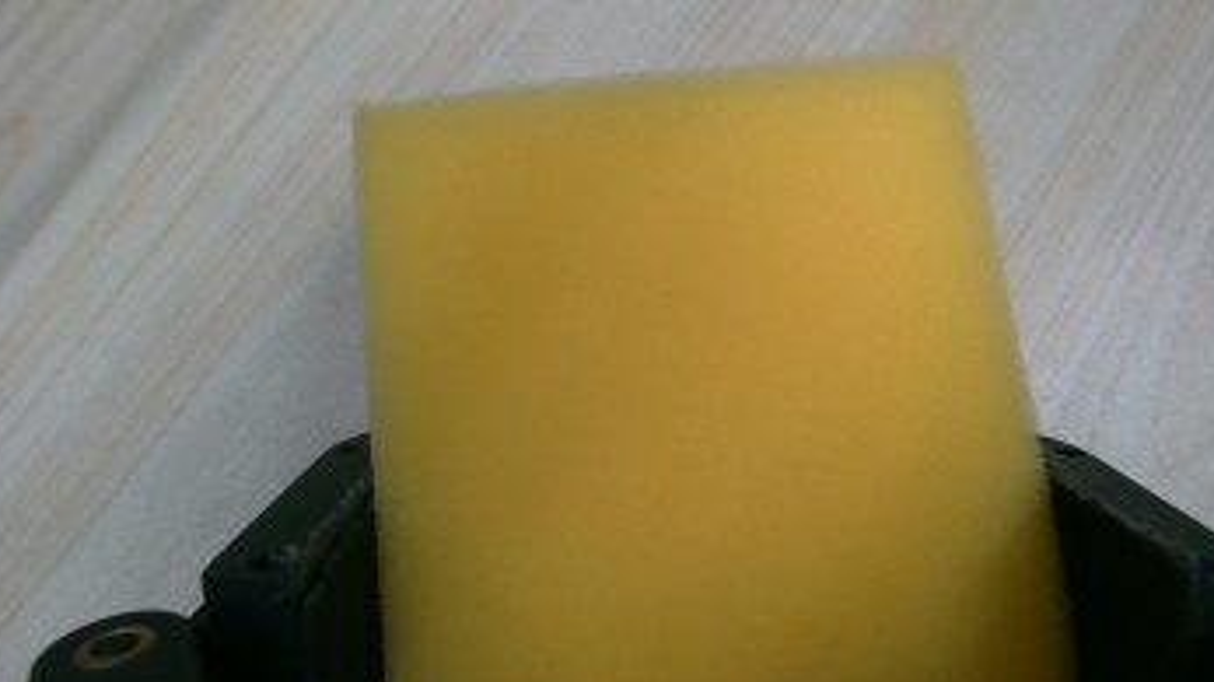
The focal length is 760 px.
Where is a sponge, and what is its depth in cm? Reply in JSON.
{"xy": [725, 631], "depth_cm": 7.3}
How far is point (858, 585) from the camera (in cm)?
7.4
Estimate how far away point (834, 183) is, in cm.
8.0
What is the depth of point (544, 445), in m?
0.075
